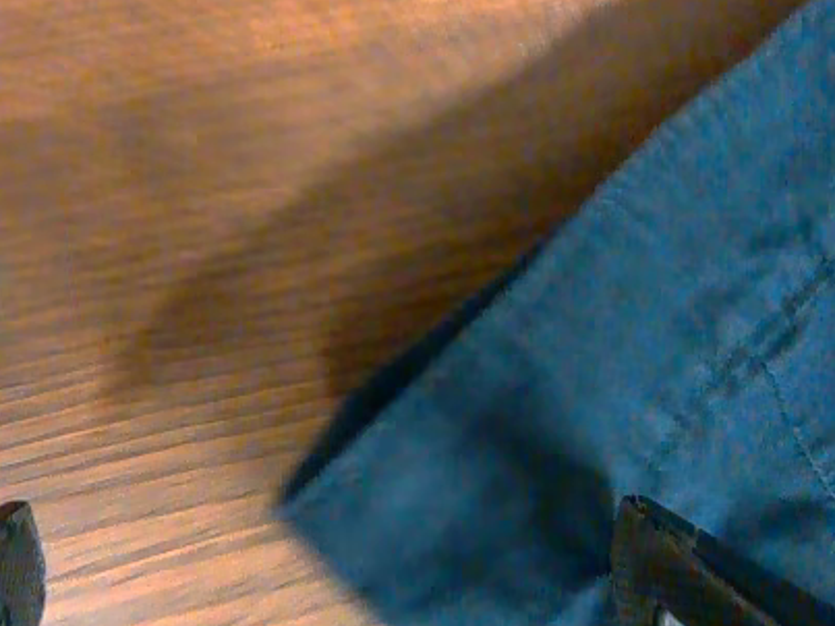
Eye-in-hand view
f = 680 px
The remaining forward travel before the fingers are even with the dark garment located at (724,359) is 4.0 cm.
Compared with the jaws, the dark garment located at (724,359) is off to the right.
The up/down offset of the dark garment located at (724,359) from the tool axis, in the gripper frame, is 0.5 cm up.
